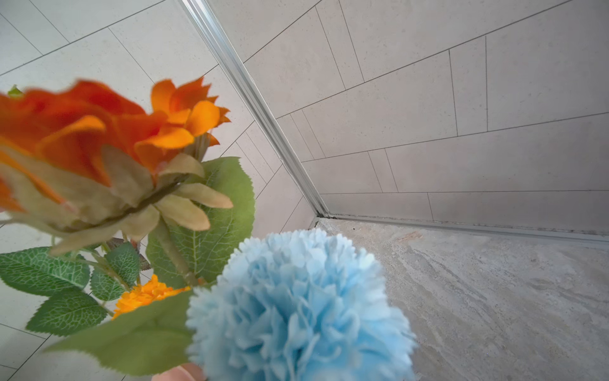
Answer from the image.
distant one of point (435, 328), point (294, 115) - point (294, 115)
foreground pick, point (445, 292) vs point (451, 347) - point (451, 347)
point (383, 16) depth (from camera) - 30 cm
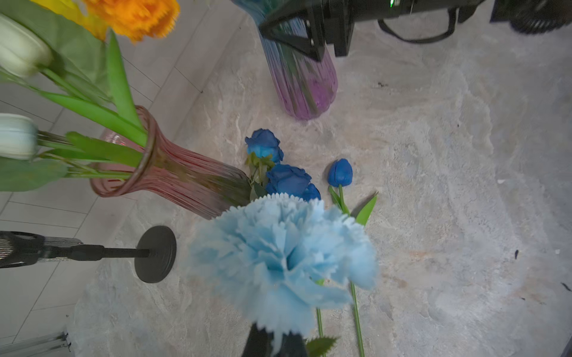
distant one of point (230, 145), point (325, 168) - point (230, 145)
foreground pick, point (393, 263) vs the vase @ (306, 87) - point (393, 263)
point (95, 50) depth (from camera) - 18 cm
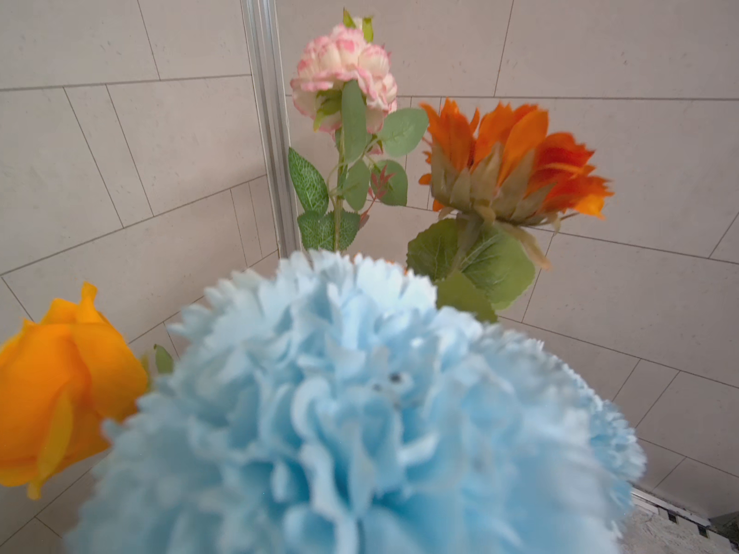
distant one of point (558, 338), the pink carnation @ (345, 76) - point (558, 338)
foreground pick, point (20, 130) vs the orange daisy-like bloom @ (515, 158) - the orange daisy-like bloom @ (515, 158)
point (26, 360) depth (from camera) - 10 cm
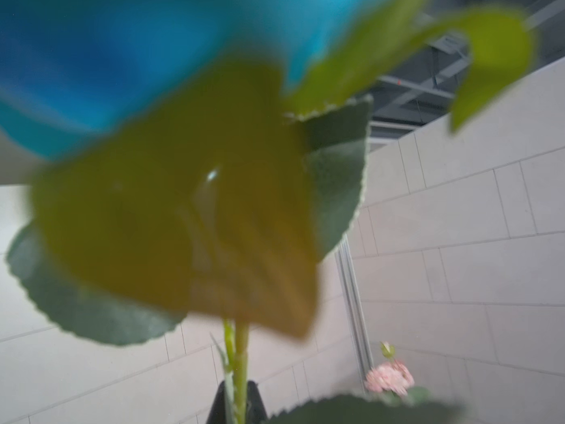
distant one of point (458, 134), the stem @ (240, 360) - point (458, 134)
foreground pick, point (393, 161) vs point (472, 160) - point (472, 160)
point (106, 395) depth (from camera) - 44 cm
